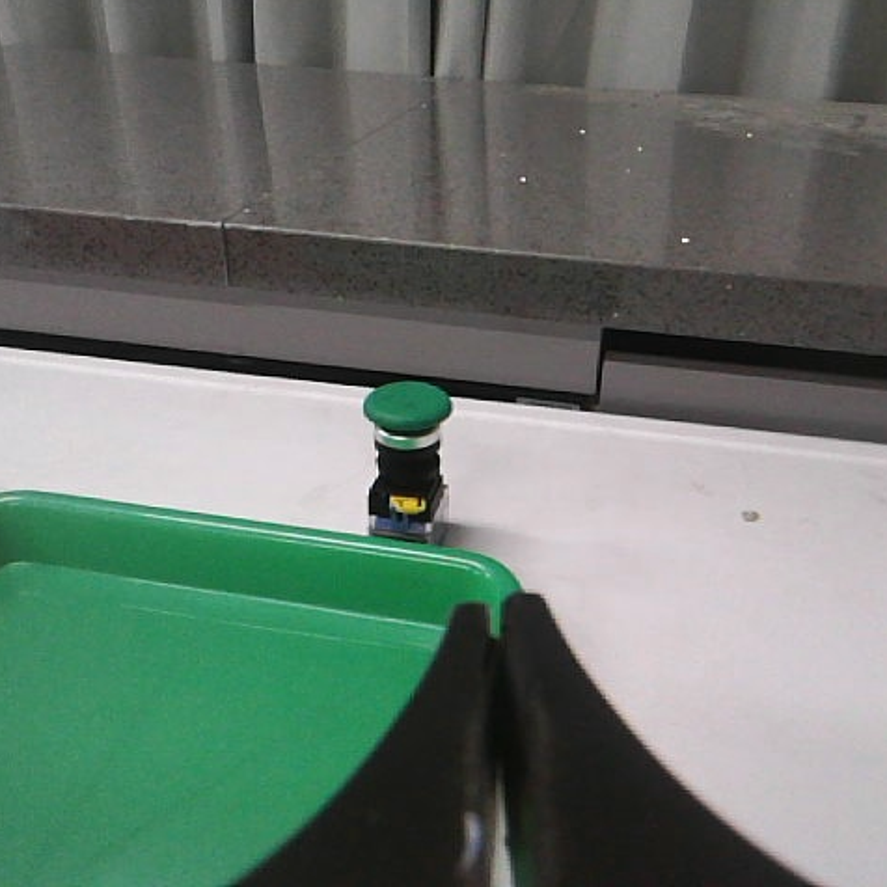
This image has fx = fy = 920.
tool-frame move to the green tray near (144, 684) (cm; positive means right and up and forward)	-13.4, -14.4, 19.1
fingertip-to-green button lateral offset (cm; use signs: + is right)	-4.0
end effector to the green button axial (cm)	26.4
